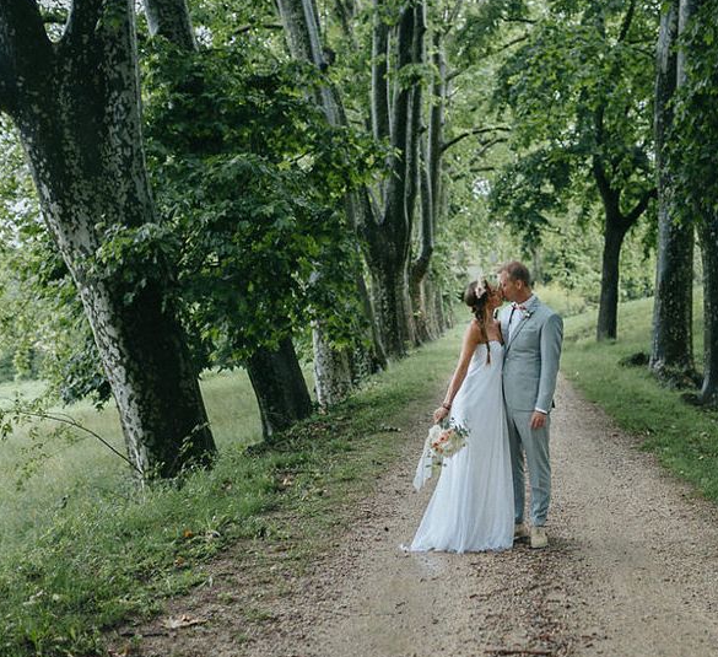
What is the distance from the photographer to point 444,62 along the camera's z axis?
78.2 feet

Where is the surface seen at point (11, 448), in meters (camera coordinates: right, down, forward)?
(-8.57, 2.98, 18.58)

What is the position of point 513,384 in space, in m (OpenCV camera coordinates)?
(1.30, 0.48, 6.30)

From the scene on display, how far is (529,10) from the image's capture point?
21152mm

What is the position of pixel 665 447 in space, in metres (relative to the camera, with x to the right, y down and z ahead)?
(3.98, 1.54, 9.68)

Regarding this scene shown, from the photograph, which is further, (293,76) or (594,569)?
(293,76)

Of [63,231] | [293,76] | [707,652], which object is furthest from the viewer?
[293,76]

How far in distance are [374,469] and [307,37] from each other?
9019 millimetres

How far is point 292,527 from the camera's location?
6840 millimetres

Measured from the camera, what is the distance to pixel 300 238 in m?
9.24

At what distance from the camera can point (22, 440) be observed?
20398 millimetres

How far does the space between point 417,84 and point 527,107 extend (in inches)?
139

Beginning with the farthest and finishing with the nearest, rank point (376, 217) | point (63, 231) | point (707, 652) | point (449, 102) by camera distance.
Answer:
point (449, 102) > point (376, 217) > point (63, 231) > point (707, 652)

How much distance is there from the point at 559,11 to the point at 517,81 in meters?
3.17

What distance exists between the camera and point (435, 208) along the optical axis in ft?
92.0

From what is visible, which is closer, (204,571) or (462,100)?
(204,571)

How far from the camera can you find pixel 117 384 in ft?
28.0

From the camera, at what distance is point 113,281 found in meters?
8.24

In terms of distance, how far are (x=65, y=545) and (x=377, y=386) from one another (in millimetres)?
9768

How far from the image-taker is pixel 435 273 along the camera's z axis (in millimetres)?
34905

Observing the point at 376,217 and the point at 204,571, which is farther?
the point at 376,217

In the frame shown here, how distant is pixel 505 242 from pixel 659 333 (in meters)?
31.2

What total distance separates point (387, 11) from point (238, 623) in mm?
13672
